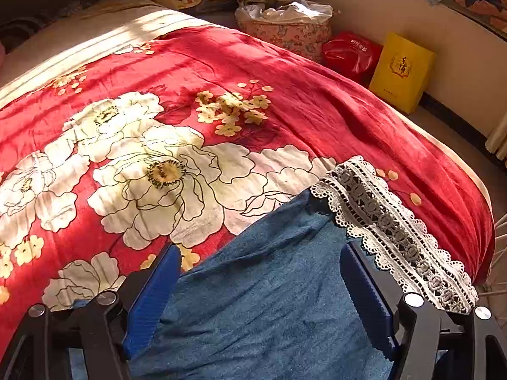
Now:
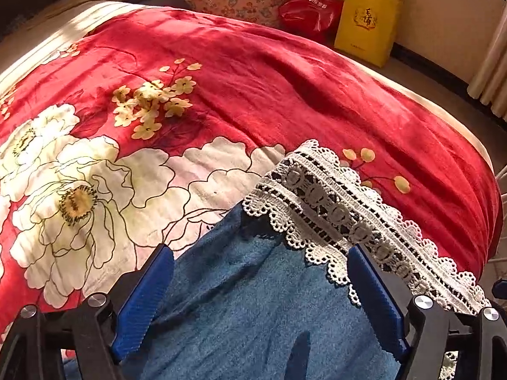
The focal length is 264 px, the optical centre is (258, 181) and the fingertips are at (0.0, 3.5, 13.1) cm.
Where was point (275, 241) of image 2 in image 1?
[328, 218]
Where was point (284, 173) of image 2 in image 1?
[339, 173]
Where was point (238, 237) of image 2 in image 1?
[305, 211]
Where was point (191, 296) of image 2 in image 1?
[270, 243]
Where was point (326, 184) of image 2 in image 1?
[366, 185]
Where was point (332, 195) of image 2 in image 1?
[369, 192]
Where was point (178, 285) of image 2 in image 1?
[260, 236]
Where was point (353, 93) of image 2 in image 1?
[387, 130]
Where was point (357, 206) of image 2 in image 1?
[385, 203]
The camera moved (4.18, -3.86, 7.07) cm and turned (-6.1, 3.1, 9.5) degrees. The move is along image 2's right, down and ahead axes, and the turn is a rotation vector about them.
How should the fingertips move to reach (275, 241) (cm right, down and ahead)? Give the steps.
Match in image 1: (328, 218)
Lens distortion: small
With the camera's turn undone = (328, 218) rotated by (6.1, -3.1, -9.5) degrees = (315, 179)
Parallax in y = 179 - 241 = -62 px
Pixels from centre = 179 - 181 = -2 px
Depth = (focal length · move down - pixels from centre · move ahead) / parallax = (264 · (-3.86) - (-2) · 7.07) / (-62) = (-1019.04 - (-14.14)) / (-62) = -1004.9 / (-62) = 16.2 cm
Right of the camera = (x - centre x) · depth / focal length = (275 - 258) · 16.2 / 264 = 1.0 cm
Down from the camera = (y - centre y) · depth / focal length = (241 - 181) · 16.2 / 264 = 3.7 cm
Offset = (right, down, depth) - fingertips = (1.0, 3.7, 16.2) - (0.0, 3.5, 13.1) = (1.0, 0.2, 3.1) cm
Between the fingers? no
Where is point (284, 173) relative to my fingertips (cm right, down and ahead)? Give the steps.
Match in image 1: (339, 173)
Lens distortion: small
With the camera's turn undone = (339, 173) rotated by (6.1, -3.1, -9.5) degrees = (320, 133)
Parallax in y = 133 - 173 = -40 px
Pixels from centre = 133 - 181 = -48 px
Depth = (focal length · move down - pixels from centre · move ahead) / parallax = (264 · (-3.86) - (-48) · 7.07) / (-40) = (-1019.04 - (-339.36)) / (-40) = -679.68 / (-40) = 17.0 cm
Right of the camera = (x - centre x) · depth / focal length = (284 - 258) · 17.0 / 264 = 1.7 cm
Down from the camera = (y - centre y) · depth / focal length = (173 - 181) · 17.0 / 264 = -0.5 cm
Offset = (right, down, depth) - fingertips = (1.7, -0.5, 17.0) - (0.0, 3.5, 13.1) = (1.7, -4.0, 3.9) cm
Between the fingers? no
